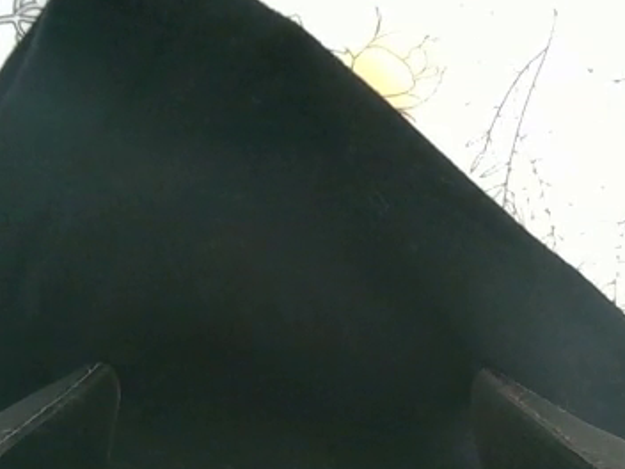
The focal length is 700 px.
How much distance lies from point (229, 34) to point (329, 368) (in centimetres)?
7.6

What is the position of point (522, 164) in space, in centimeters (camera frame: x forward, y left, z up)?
(15.3, -4.5, 1.5)

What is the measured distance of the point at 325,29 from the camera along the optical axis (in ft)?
0.48

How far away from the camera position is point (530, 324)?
162 mm

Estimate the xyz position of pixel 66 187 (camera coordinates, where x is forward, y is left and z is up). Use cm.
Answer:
(15.1, 5.4, 1.0)

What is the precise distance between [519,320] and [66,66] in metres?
0.11

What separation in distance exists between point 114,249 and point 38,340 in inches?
1.13

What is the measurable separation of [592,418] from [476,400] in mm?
36

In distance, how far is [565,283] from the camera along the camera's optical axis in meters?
0.16

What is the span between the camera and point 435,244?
15.7cm

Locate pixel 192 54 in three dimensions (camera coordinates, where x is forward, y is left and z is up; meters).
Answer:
(0.147, 0.025, 0.037)

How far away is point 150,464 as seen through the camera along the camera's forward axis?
16.7 cm

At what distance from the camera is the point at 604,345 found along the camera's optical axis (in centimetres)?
16.3

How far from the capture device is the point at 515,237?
15.7 centimetres

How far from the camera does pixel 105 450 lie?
143mm

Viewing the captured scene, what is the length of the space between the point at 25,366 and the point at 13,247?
0.094ft

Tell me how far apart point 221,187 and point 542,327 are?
0.08 m

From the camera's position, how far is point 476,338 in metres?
0.16
